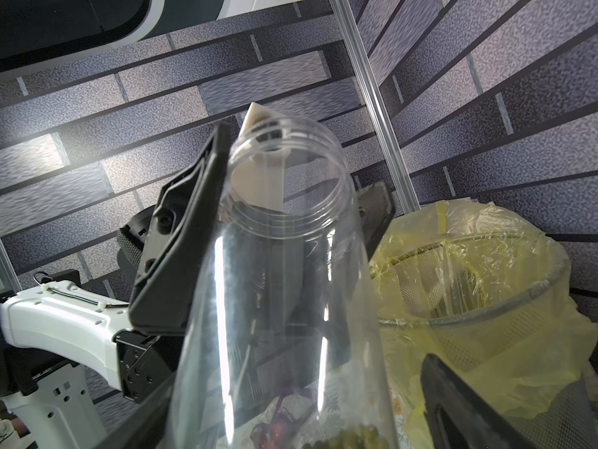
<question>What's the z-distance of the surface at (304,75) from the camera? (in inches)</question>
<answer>28.3 in.</answer>
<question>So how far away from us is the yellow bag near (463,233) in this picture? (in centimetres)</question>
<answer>Estimated at 38.6 cm.</answer>
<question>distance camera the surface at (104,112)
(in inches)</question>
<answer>Approximately 24.9 in.</answer>
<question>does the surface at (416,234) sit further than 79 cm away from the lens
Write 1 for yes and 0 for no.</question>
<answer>0</answer>
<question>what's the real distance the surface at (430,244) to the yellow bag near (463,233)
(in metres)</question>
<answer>approx 0.050 m</answer>
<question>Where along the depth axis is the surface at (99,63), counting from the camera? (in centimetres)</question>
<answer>Looks like 63.2 cm.</answer>
